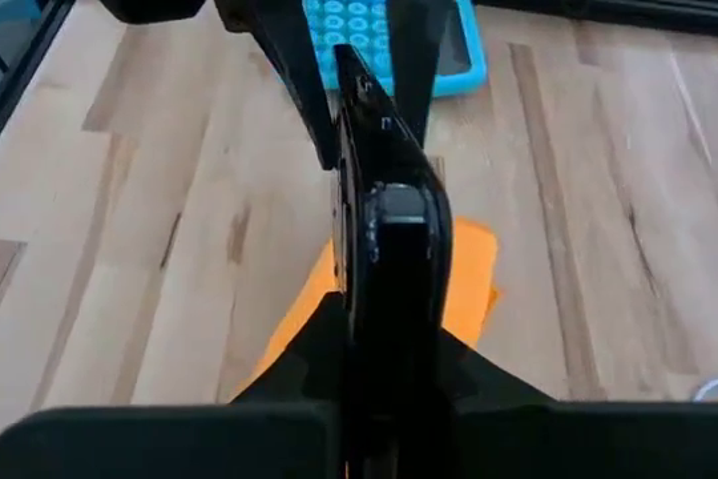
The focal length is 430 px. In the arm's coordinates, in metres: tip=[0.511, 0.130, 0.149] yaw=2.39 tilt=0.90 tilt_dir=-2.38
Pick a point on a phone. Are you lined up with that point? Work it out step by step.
Phone: pixel (388, 226)
Spot straight below the gripper: (368, 314)
Offset right in the picture ~ -0.007 m, after correcting for the viewing angle (in raw pixels, the point is right of the landing spot)
Offset up in the picture ~ -0.009 m, after correcting for the viewing angle (in raw pixels, the point is above the landing spot)
Picture right, in the arm's axes = (cos(yaw), sin(yaw)) = (cos(2.39), sin(2.39)) = (-0.731, 0.683)
Picture up, in the arm's axes = (-sin(yaw), cos(yaw)) = (-0.683, -0.731)
Move = offset right * picture right + offset up * picture up = -0.007 * (-0.731, 0.683) + (-0.009) * (-0.683, -0.731) = (0.011, 0.002) m
Target = tip + move = (0.511, 0.130) + (0.011, 0.002) = (0.522, 0.132) m
Distance to move = sqrt(0.011**2 + 0.002**2) = 0.011 m
Lined up (within 0.02 m)? 0.011 < 0.02, so yes
